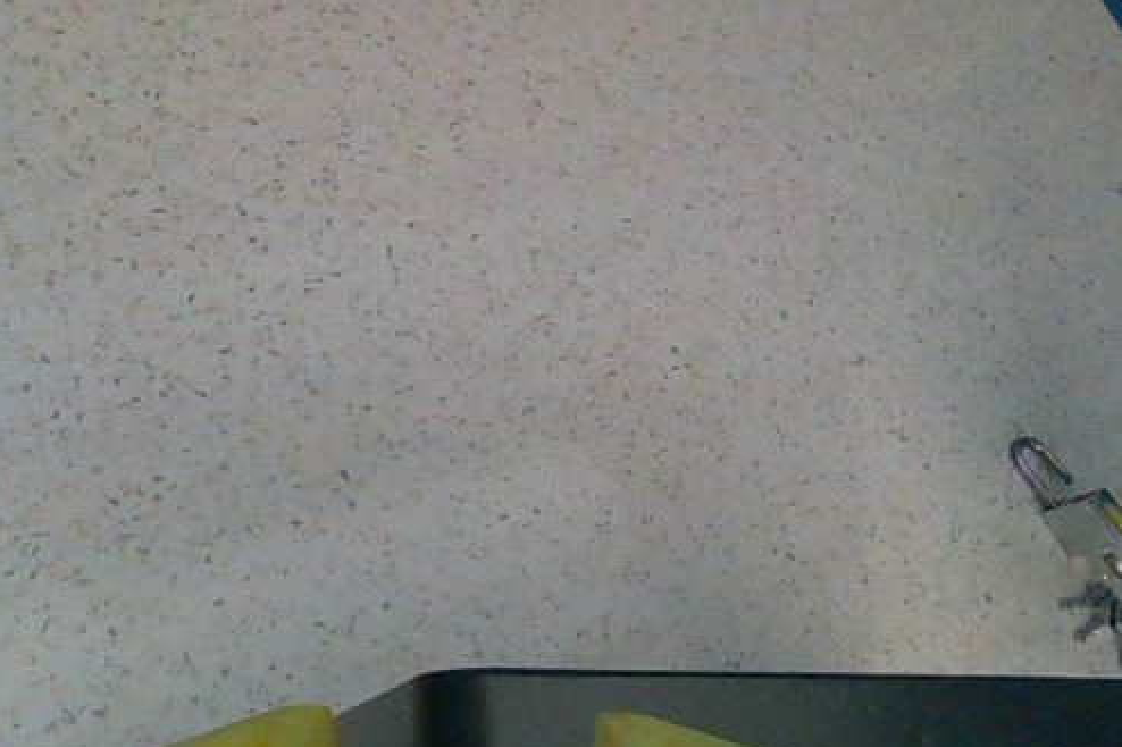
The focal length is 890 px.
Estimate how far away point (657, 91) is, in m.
0.466
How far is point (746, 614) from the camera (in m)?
0.374
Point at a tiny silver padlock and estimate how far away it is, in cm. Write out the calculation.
Pixel: (1089, 523)
Endpoints: (1055, 533), (1100, 488)
Span in the image = sqrt((1100 - 1055)^2 + (533 - 488)^2) = 64 px
Physical span: about 3.1 cm
Distance from the camera = focal length * physical span / span in the image = 890 * 3.1 / 64 = 43.1 cm
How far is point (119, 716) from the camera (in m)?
0.287
